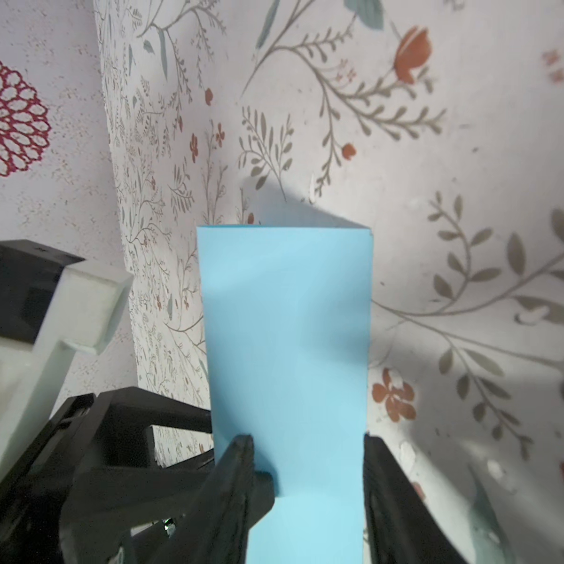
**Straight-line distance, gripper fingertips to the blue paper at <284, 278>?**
5.8 cm

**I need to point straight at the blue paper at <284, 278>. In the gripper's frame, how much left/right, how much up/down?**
left 0.8 cm, up 3.0 cm

